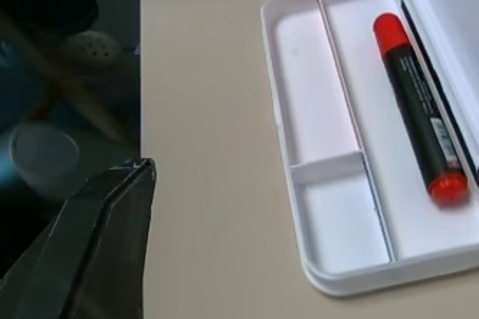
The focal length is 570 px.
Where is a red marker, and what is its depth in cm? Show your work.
Position in the image: (435, 153)
Opposite edges: (401, 116), (436, 103)
Apparent size = sqrt((436 - 401)^2 + (116 - 103)^2) = 37 px
True size ≈ 1.8 cm
Distance = focal length * true size / apparent size = 570 * 1.8 / 37 = 27.7 cm
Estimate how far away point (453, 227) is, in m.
0.253
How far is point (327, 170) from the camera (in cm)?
28.7
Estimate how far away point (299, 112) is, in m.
0.319
